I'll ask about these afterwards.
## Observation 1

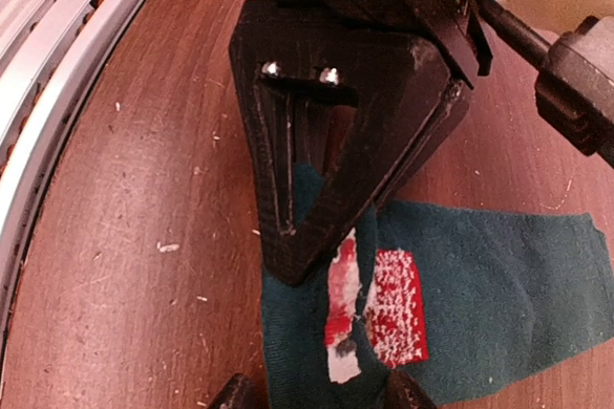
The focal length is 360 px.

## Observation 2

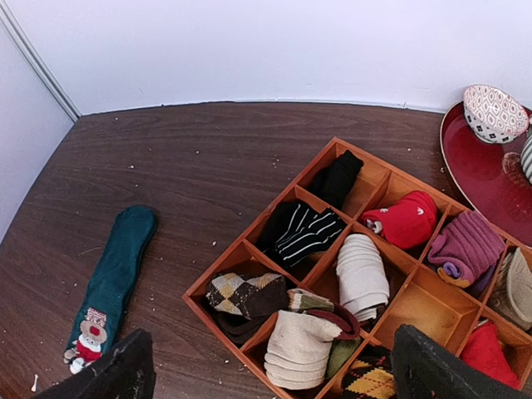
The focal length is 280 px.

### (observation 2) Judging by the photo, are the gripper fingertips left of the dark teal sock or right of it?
Right

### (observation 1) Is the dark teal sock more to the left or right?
Right

